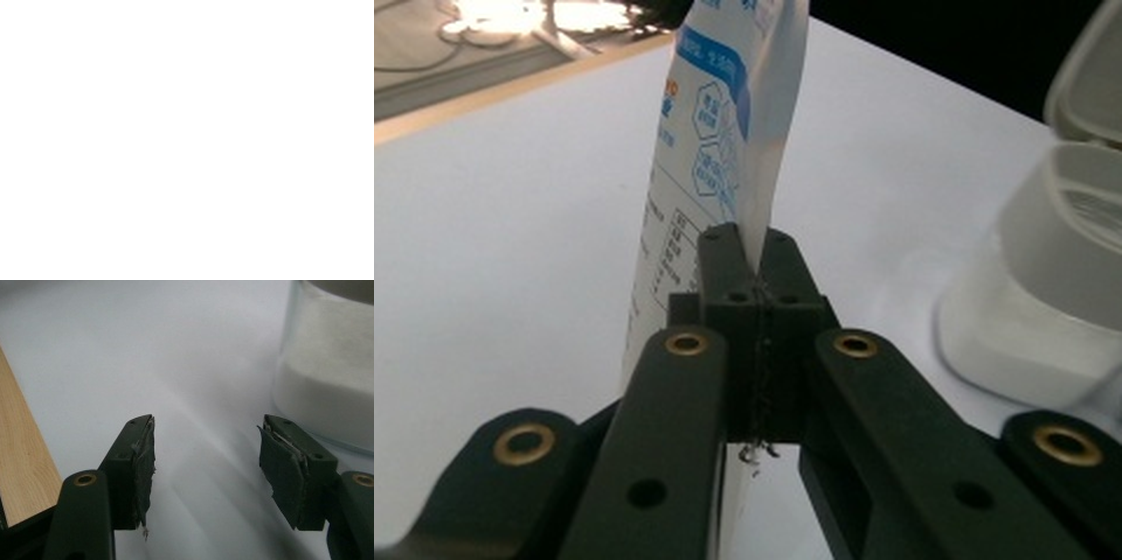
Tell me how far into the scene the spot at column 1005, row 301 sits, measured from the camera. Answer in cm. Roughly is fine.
24

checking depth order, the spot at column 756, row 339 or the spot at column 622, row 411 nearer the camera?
spot at column 622, row 411

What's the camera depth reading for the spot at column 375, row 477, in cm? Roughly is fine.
18

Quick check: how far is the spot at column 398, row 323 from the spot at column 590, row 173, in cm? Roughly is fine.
15

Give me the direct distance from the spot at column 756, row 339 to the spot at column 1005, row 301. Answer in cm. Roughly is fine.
19

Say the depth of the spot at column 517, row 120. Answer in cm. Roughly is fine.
35

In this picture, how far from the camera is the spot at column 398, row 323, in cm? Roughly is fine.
23

